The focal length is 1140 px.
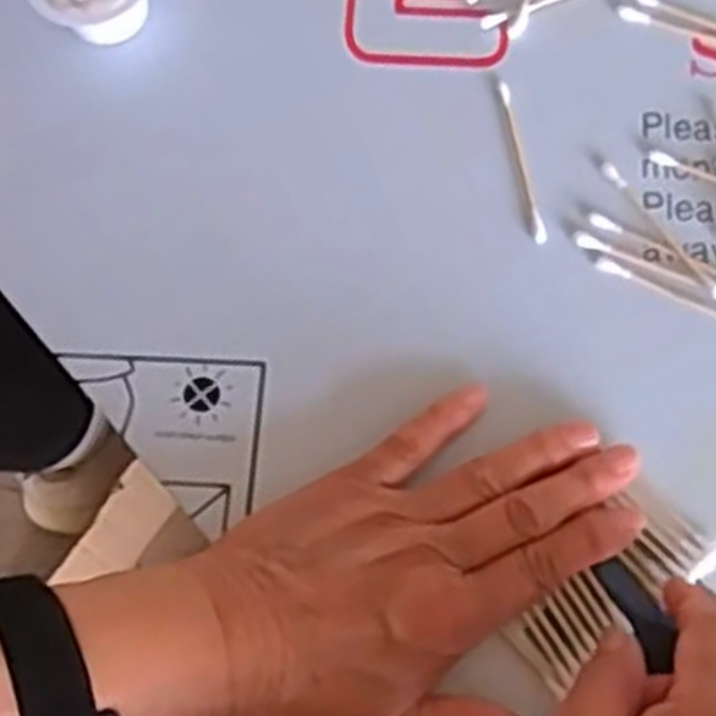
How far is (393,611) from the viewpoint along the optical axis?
383 millimetres

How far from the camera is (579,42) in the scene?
0.48 metres

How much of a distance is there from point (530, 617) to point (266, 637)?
0.327ft

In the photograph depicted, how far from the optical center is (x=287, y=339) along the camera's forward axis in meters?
0.45

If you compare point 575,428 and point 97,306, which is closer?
point 575,428

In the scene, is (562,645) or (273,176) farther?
(273,176)

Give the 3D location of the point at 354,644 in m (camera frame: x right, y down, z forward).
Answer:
(-0.001, 0.095, 0.379)

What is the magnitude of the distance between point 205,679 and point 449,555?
0.313 ft

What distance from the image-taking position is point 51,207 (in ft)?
1.57

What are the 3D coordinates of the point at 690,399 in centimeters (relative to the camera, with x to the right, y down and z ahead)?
(12.8, 1.6, 43.0)

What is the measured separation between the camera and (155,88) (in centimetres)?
49.3

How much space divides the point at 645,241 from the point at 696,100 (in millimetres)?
69

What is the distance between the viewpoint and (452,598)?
0.39 metres

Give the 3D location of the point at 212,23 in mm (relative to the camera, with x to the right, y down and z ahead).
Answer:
(-62, -145, 499)

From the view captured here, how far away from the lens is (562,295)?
1.459 feet

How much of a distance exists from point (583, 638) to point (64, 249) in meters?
0.26

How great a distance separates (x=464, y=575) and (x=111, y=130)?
24.0 centimetres

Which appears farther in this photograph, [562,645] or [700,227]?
[700,227]

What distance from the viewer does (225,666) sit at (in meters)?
0.36

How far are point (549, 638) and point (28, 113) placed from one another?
1.001 feet

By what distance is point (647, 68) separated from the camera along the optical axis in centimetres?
47.4
